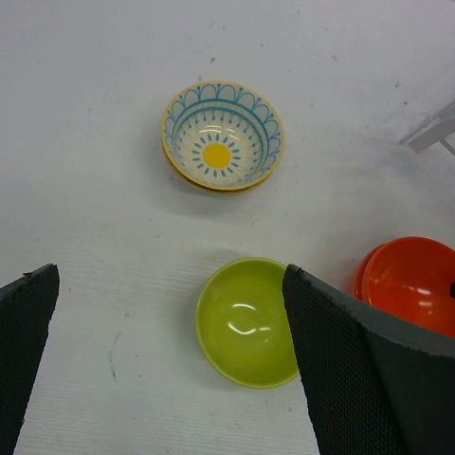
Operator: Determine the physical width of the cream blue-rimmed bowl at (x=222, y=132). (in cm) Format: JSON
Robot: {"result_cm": 12.1}
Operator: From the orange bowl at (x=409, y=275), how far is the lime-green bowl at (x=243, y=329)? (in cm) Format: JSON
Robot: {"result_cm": 18.4}
